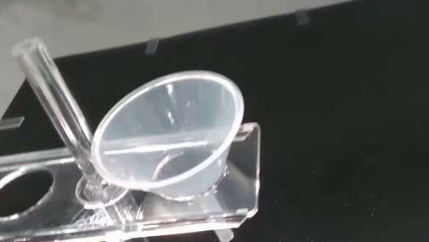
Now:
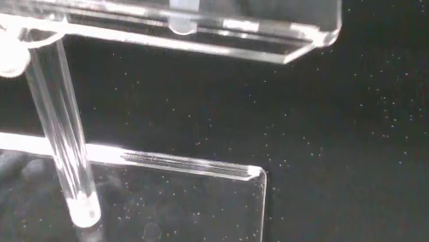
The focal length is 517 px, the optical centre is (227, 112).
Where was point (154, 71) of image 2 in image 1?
hidden
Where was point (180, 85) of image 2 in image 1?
hidden
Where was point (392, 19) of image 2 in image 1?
[380, 130]
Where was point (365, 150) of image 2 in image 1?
[371, 240]
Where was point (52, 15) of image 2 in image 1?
[130, 230]
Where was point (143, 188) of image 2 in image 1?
out of view
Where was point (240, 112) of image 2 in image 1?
[276, 232]
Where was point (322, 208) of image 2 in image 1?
out of view
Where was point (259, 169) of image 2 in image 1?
out of view
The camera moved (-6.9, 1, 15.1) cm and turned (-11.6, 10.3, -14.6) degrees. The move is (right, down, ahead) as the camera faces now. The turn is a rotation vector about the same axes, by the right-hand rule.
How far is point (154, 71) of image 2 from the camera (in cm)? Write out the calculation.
In image 1: hidden, so can't triangulate
Depth by eye ≈ 37.2 cm
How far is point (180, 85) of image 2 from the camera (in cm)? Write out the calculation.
In image 1: hidden, so can't triangulate
Depth by eye ≈ 36.5 cm
